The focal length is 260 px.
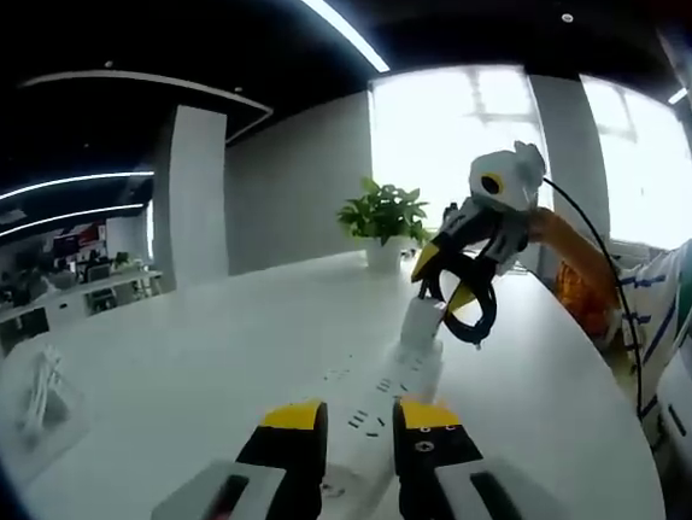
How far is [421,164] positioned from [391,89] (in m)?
0.968

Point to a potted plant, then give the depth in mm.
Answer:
[381, 216], 926 mm

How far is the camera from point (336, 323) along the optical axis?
0.400 m

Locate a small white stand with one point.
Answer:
[42,385]

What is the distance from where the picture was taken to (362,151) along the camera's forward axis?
2.401m

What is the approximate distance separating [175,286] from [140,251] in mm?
2593

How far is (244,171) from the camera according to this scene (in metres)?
3.035

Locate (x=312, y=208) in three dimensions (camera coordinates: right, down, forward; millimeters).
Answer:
(-354, -555, 2667)

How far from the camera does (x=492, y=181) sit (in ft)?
0.754

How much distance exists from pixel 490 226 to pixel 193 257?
2578 mm

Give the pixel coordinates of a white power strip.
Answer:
[388, 379]

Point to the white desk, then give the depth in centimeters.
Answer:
[199, 355], 28.5 centimeters

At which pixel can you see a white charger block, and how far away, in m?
(421, 326), 0.243 m

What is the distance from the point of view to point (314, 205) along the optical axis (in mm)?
2655

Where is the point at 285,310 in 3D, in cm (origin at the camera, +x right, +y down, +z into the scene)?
(-12.0, 9.8, 48.4)

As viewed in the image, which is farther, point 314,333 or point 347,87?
point 347,87

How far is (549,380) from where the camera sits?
0.175 m

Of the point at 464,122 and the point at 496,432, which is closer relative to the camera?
the point at 496,432

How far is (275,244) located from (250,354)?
8.971 feet

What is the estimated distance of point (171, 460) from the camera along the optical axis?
0.107 m

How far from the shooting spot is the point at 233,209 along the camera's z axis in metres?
3.166

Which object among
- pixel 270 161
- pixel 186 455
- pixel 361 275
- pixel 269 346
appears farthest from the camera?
pixel 270 161
